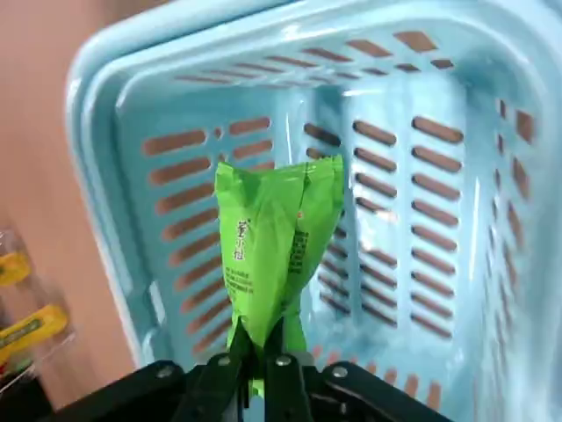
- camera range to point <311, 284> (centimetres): 37
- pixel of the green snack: <277, 237>
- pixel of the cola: Not in the image.
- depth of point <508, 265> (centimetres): 15
